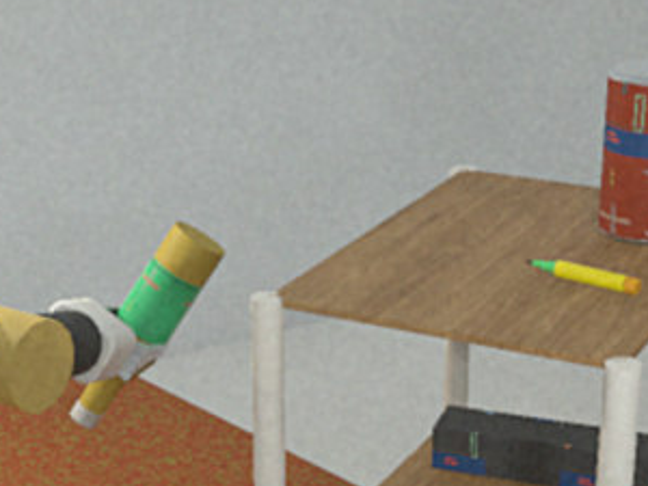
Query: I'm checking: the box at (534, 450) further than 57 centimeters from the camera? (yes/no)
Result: yes
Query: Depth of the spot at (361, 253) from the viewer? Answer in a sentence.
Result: The camera is separated from the spot at (361, 253) by 114 centimeters.
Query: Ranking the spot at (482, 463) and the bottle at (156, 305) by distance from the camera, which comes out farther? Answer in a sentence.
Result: Comparing the bottle at (156, 305) and the spot at (482, 463), the more distant object is the bottle at (156, 305).
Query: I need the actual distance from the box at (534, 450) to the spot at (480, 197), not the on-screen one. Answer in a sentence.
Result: Measured in 3D, the distance from the box at (534, 450) to the spot at (480, 197) is 21 centimeters.
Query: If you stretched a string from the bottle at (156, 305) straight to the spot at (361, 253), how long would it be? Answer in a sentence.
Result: The distance from the bottle at (156, 305) to the spot at (361, 253) is 50 centimeters.
